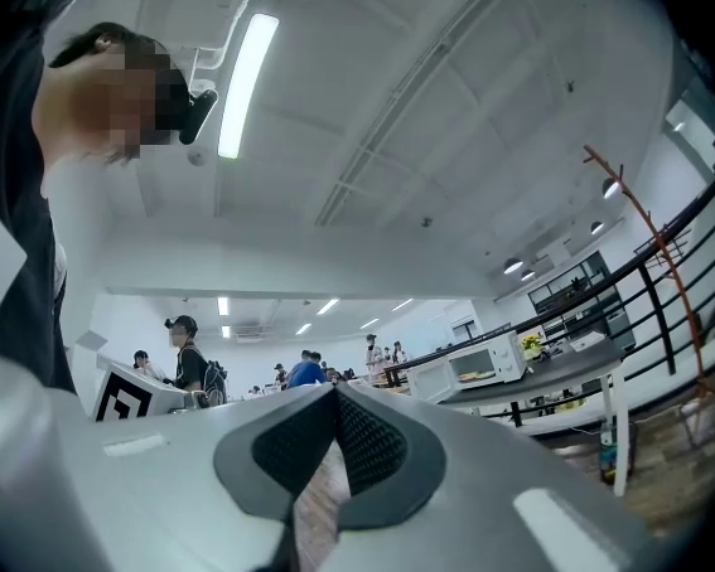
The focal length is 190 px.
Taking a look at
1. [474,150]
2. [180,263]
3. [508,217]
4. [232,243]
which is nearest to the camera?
[180,263]

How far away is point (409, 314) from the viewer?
6158mm

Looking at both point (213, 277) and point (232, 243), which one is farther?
point (232, 243)

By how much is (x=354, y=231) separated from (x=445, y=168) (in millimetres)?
1896

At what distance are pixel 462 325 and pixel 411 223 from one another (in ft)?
13.057

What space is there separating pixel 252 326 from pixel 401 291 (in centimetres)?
434.7

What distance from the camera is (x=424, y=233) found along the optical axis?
4047 millimetres

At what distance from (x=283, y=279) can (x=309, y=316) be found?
3.226 meters

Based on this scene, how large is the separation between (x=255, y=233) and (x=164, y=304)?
282.4cm

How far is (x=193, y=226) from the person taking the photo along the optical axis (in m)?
1.870

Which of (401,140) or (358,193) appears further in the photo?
(358,193)

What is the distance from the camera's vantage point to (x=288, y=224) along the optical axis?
2.701 metres

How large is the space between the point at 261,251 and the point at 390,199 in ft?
7.573

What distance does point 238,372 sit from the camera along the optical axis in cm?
439.3

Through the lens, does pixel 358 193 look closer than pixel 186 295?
No

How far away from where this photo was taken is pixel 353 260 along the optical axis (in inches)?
122.62

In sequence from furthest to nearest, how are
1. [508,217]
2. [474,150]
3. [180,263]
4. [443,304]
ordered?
[443,304]
[508,217]
[474,150]
[180,263]

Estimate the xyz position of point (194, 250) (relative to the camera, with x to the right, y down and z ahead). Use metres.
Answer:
(-1.917, -0.446, 1.787)

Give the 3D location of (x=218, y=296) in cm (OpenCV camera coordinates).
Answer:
(-162.6, 12.0, 190.5)

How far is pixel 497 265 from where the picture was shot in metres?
5.395

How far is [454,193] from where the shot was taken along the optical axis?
10.520 ft

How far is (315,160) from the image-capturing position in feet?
6.892

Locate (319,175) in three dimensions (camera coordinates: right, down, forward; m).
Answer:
(-0.477, -1.469, 2.300)
